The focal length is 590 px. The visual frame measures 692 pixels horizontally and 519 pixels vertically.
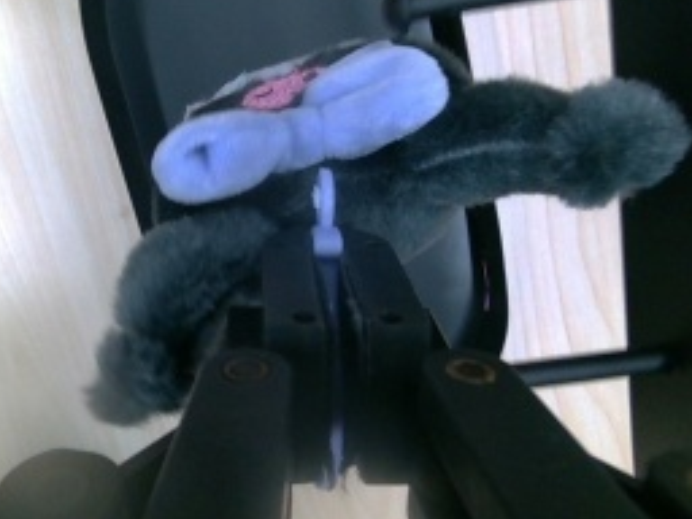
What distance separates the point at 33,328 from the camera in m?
0.292

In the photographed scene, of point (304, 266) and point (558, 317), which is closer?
point (304, 266)

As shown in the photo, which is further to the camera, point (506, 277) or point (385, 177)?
point (506, 277)

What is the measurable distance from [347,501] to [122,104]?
0.245m

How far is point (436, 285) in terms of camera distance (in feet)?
0.980

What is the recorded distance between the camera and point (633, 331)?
0.332 ft

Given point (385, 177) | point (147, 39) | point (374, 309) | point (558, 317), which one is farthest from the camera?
point (558, 317)

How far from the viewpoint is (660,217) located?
0.090 meters

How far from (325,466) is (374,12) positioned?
0.752 feet

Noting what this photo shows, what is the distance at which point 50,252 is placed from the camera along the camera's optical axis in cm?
28.2

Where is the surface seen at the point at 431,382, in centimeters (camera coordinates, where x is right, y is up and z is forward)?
(1.0, -1.4, 7.2)

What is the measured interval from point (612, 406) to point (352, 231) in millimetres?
272

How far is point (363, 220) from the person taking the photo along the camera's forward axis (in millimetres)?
115

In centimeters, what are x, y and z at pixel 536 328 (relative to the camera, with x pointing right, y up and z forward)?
(9.6, -3.5, 31.6)

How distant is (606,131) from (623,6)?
0.039 meters

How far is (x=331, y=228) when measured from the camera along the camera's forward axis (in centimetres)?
10.5

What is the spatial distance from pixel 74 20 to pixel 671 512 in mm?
281

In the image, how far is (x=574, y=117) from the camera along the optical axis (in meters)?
0.085

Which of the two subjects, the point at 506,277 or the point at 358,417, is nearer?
the point at 358,417

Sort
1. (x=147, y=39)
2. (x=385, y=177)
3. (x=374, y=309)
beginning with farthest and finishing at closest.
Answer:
1. (x=147, y=39)
2. (x=385, y=177)
3. (x=374, y=309)

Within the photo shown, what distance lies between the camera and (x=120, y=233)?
28.2 centimetres

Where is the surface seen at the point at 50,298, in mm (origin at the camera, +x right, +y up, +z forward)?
(-153, -21, 288)

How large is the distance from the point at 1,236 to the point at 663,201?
0.289m
